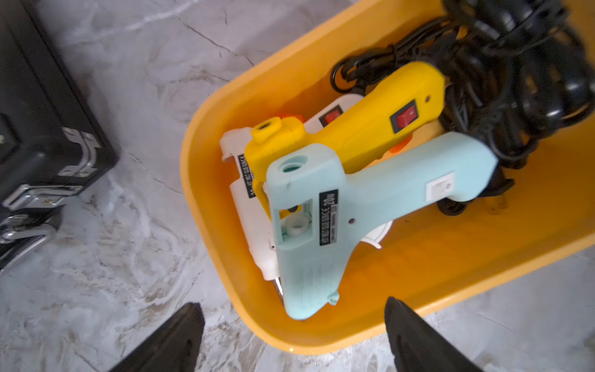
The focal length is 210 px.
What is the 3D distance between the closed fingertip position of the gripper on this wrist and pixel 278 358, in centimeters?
14.1

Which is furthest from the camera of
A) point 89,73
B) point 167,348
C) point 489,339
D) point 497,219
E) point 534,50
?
point 89,73

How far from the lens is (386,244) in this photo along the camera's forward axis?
7.10 inches

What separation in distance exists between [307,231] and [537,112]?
0.122 meters

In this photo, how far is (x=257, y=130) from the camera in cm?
10.9

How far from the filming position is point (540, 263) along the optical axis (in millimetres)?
115

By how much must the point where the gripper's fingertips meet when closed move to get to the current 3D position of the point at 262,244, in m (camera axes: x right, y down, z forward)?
(-0.020, -0.020, 0.040)

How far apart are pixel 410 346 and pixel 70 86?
312mm

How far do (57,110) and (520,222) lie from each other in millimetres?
352

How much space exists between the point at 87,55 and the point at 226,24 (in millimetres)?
142

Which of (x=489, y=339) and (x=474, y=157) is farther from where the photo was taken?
(x=489, y=339)

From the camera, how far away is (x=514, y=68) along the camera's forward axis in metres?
0.098

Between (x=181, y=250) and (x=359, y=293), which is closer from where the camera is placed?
(x=359, y=293)

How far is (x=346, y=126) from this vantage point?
10.7 centimetres

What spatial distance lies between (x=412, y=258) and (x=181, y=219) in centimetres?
20.3

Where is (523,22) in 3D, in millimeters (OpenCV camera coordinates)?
(91, -63, 83)

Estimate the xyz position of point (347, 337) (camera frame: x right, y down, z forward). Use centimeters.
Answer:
(3.2, 8.2, 12.6)

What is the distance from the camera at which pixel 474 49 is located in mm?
105

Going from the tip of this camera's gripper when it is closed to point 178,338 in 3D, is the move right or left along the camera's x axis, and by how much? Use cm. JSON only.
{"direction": "left", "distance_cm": 4.2}

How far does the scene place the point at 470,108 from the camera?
117 mm

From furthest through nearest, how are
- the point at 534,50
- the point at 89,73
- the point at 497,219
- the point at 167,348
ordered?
1. the point at 89,73
2. the point at 497,219
3. the point at 534,50
4. the point at 167,348

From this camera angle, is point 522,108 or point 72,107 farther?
point 72,107

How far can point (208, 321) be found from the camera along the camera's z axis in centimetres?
20.3

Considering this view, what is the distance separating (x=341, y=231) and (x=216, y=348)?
18.9cm

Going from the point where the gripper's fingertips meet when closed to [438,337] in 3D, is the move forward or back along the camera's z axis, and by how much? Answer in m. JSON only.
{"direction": "back", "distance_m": 0.026}

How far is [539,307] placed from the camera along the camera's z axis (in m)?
0.171

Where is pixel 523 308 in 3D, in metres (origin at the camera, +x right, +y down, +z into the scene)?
(0.191, 0.089, 0.172)
